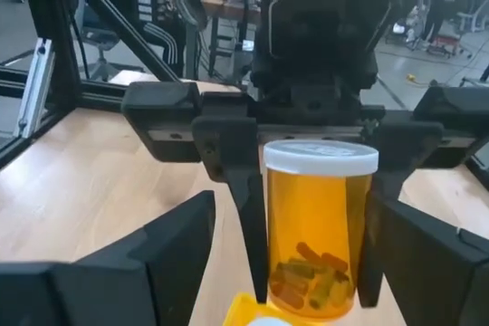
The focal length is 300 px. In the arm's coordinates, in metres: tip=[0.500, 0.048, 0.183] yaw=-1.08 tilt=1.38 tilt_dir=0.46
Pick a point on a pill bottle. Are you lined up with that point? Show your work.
Pill bottle: pixel (321, 170)
Going straight down, the gripper lands at: (291, 212)
Error right in the image ≈ 0.006 m
Error up in the image ≈ -0.002 m
Image right, in the arm's axes = (cos(yaw), sin(yaw)) = (cos(-1.08), sin(-1.08)) = (0.471, -0.882)
Image up, in the arm's axes = (-sin(yaw), cos(yaw)) = (0.882, 0.471)
Move = error right × image right + error up × image up = 0.006 × (0.471, -0.882) + (-0.002) × (0.882, 0.471) = (0.001, -0.006) m
Goal = tip + move = (0.500, 0.048) + (0.001, -0.006) = (0.501, 0.042) m
Length of the move = √(0.001² + (-0.006)²) = 0.006 m
Lined up (within 0.02 m)? 0.006 < 0.02, so yes
